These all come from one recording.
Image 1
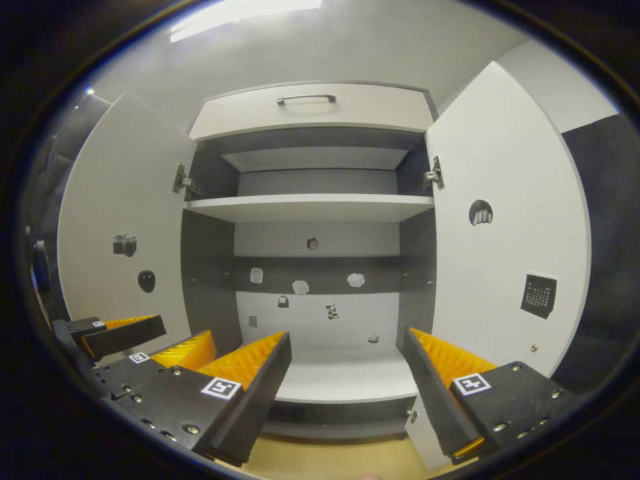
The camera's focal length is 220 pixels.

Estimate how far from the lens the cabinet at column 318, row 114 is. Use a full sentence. Looking through the camera, the cabinet at column 318, row 114 is about 357 mm away.
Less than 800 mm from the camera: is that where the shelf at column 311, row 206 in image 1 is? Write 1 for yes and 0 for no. 1
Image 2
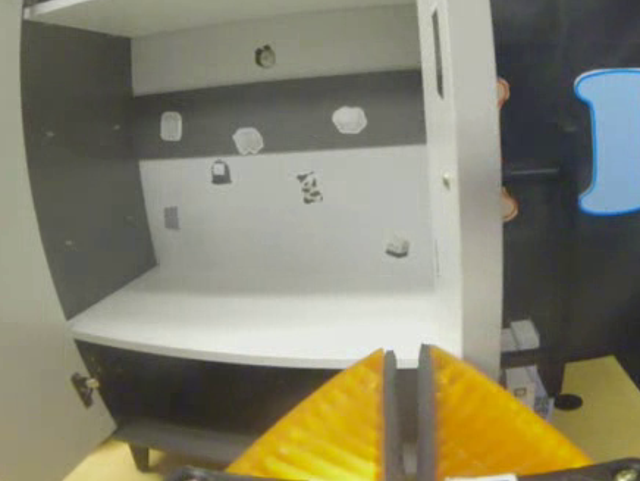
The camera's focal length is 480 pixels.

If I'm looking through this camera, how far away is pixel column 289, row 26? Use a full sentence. From the look of it, pixel column 289, row 26 is 685 mm from the camera.
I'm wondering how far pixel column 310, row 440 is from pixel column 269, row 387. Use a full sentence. Measured in 3D, the distance from pixel column 269, row 387 to pixel column 310, row 440 is 702 mm.
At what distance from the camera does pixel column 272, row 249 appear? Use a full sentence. In this image, the depth of pixel column 272, row 249 is roughly 833 mm.
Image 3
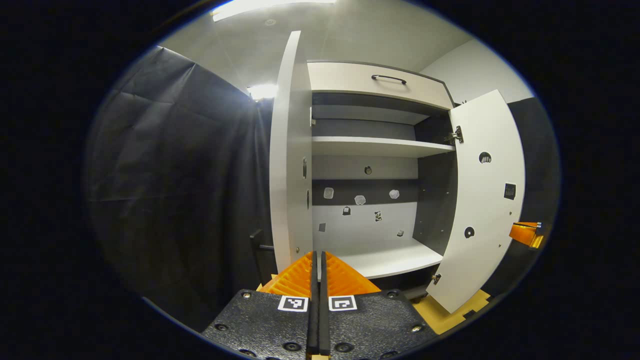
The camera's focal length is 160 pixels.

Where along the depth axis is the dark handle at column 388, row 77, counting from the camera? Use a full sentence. The distance from the camera to the dark handle at column 388, row 77 is 333 mm.
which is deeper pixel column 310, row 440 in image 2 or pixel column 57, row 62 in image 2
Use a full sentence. Seen from the camera, of pixel column 310, row 440 in image 2 and pixel column 57, row 62 in image 2 the further one is pixel column 57, row 62 in image 2.
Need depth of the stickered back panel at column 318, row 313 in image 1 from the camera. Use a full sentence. The camera is separated from the stickered back panel at column 318, row 313 in image 1 by 647 mm.
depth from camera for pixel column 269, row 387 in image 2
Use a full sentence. Pixel column 269, row 387 in image 2 has a depth from the camera of 764 mm.
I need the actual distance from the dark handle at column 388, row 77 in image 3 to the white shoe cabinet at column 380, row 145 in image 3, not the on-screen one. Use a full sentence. In the real scene, the dark handle at column 388, row 77 in image 3 and the white shoe cabinet at column 380, row 145 in image 3 are separated by 237 mm, point to point.
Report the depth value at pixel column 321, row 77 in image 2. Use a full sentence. The depth of pixel column 321, row 77 in image 2 is 704 mm.
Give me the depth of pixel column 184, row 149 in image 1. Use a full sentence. The depth of pixel column 184, row 149 in image 1 is 336 mm.
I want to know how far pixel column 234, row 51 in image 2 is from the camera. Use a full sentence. Along the camera's viewing axis, pixel column 234, row 51 in image 2 is 718 mm out.
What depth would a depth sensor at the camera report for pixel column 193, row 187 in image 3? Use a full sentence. The distance from the camera to pixel column 193, row 187 in image 3 is 464 mm.
